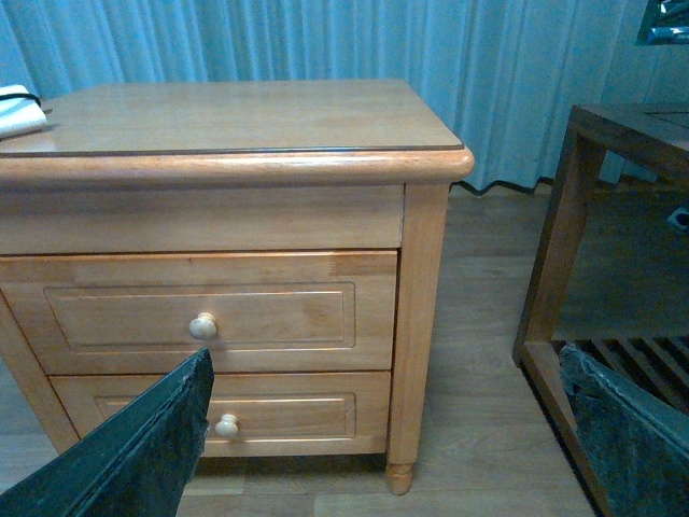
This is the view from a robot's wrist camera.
Operator: Is the drawer seen at (291, 311) right of the gripper or left of it?
Robot: left
Operator: Along the approach direction, how far is the drawer seen at (291, 311) past the fingertips?
Robot: 10.2 inches
Operator: What distance is the round knob seen at (201, 327) from the camera at?
Robot: 16.0 inches
Operator: Could you tell me how far to the left or right the round knob seen at (201, 327) is from the fingers?
Robot: left: 5.7 inches
